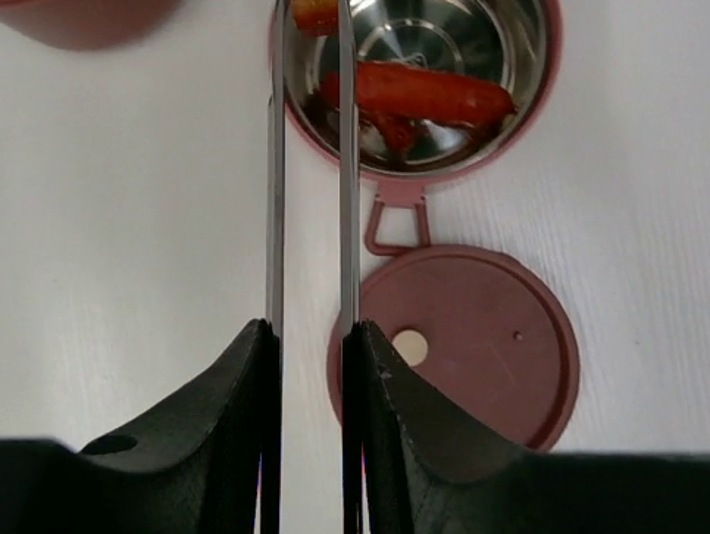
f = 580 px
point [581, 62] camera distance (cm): 34
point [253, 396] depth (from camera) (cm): 10
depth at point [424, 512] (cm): 6
